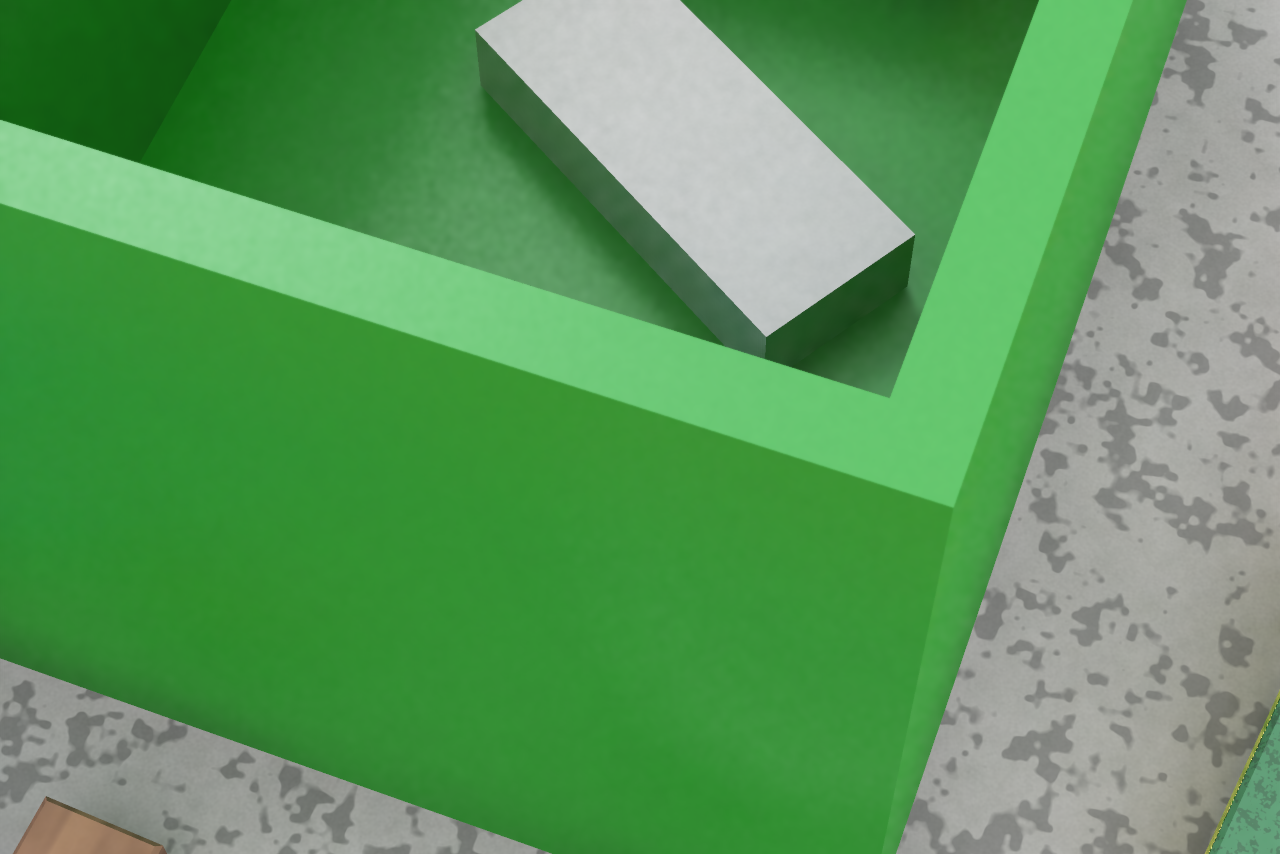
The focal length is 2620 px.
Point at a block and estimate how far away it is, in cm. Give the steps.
Location: (698, 169)
Opposite edges: (615, 228), (766, 87)
Apparent size = sqrt((766 - 615)^2 + (228 - 87)^2) = 207 px
Real size ≈ 4.1 cm
Depth = focal length * real size / apparent size = 2620 * 4.1 / 207 = 51.9 cm
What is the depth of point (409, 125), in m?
0.535
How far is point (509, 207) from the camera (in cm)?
52.5
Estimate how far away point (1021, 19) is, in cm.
54.7
